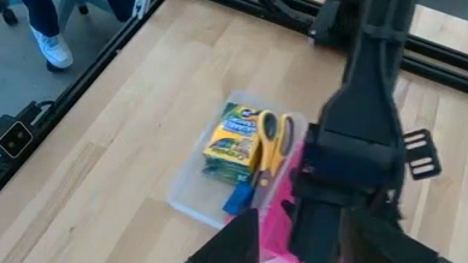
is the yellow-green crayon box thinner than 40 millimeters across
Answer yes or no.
no
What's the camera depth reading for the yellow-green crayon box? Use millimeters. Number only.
564
